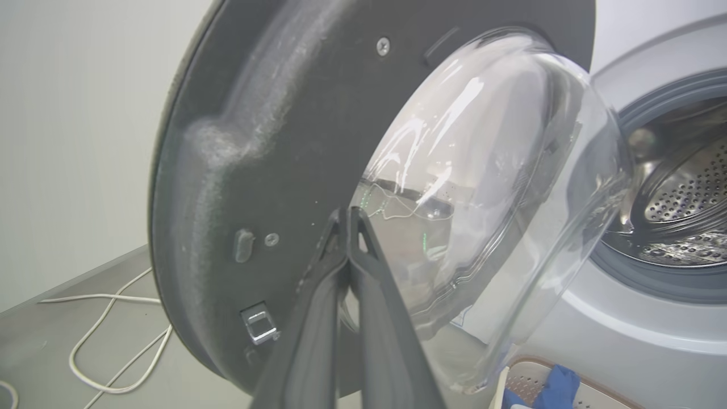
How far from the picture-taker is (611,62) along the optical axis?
0.348m

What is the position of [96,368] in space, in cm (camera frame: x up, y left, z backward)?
(-36.3, 55.2, -55.1)

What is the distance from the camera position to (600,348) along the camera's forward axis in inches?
18.98

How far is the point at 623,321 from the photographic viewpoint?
0.460 m

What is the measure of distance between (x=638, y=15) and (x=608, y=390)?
573 mm

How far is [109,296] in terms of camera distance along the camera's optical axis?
703mm

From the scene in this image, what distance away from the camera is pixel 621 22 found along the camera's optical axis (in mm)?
328

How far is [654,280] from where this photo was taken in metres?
0.419

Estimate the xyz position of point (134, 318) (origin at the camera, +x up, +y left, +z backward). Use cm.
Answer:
(-29.9, 54.7, -65.7)

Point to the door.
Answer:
[238, 142]

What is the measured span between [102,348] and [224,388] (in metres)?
0.305

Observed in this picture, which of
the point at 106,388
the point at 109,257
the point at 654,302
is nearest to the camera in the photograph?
the point at 654,302

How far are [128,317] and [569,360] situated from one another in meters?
0.983

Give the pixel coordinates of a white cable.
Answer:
(114, 296)

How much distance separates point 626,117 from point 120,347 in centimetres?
103.0

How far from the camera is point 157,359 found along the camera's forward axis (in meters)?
0.582

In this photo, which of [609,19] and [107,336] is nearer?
[609,19]

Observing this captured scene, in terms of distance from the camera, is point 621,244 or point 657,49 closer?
point 657,49

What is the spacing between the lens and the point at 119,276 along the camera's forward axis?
0.762 meters
